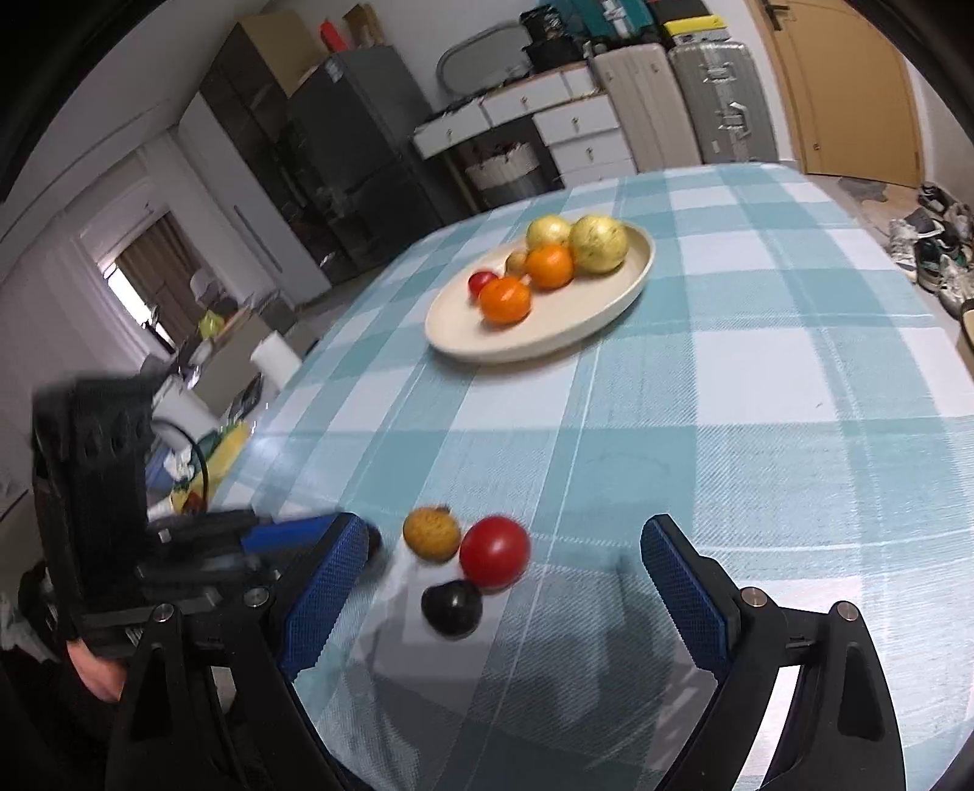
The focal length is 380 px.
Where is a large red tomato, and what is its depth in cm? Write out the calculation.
Pixel: (495, 550)
Edge pixels: (465, 534), (524, 570)
Span in pixels = √((524 - 465)² + (570 - 534)²) = 69 px
Real span ≈ 2.7 cm
Distance from the camera = focal length · real span / span in pixels = 380 · 2.7 / 69 = 14.9 cm
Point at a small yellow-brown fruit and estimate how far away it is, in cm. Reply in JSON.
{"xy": [431, 531], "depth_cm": 15.8}
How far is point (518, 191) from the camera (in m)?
1.478
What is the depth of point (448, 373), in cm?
27.5
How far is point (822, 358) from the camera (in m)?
0.142
